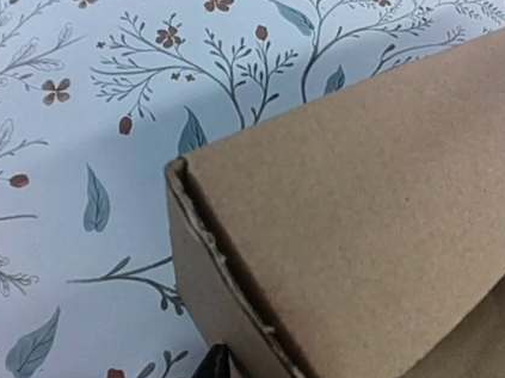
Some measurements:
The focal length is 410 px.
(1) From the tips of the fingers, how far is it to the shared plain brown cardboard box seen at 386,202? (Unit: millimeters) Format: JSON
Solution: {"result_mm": 53}
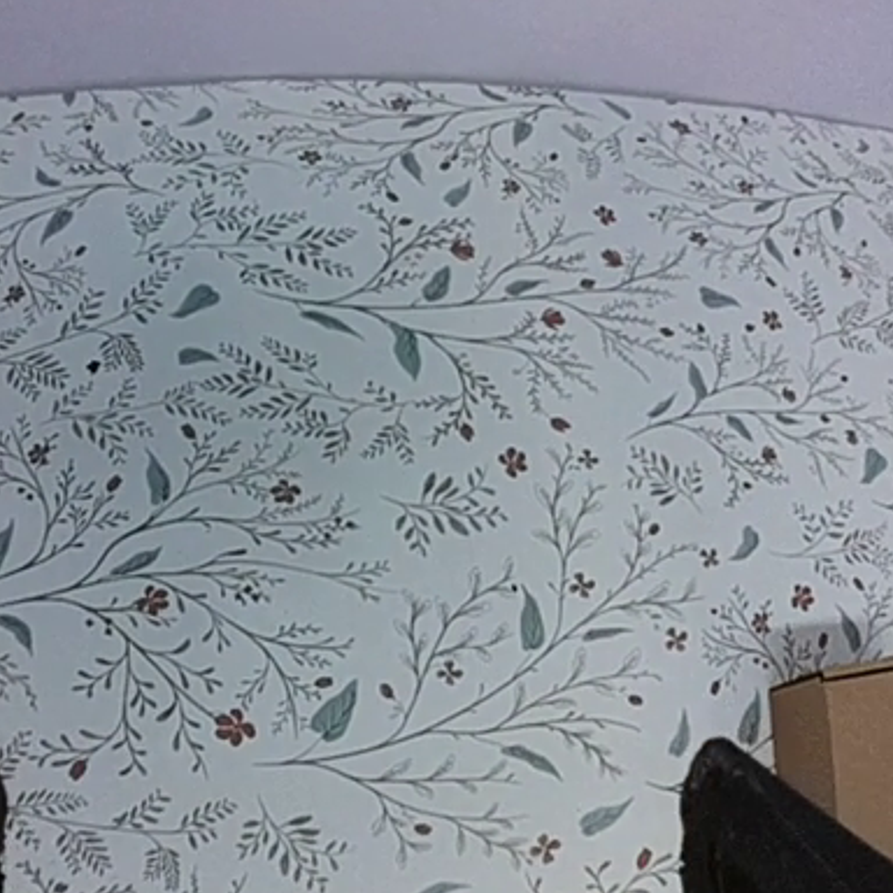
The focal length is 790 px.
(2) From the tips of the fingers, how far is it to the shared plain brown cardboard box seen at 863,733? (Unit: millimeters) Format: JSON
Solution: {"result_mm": 368}
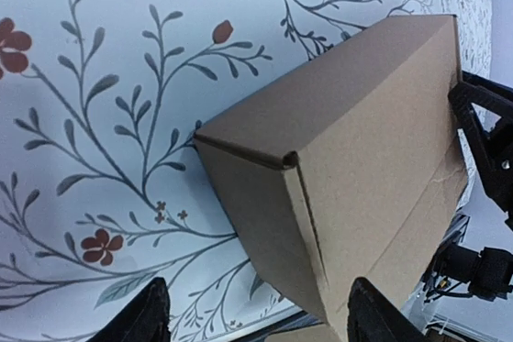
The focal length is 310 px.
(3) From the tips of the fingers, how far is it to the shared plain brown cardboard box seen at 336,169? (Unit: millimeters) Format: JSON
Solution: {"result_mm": 49}
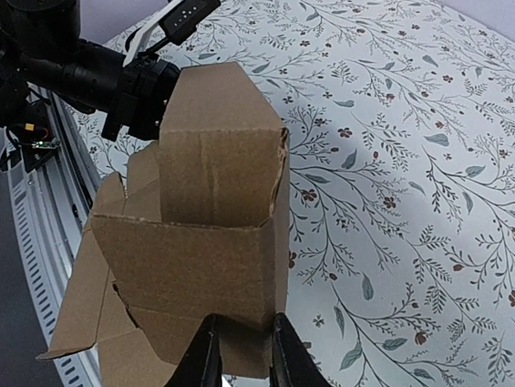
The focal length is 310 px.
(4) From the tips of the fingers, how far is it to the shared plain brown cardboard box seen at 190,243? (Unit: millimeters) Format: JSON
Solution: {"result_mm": 37}
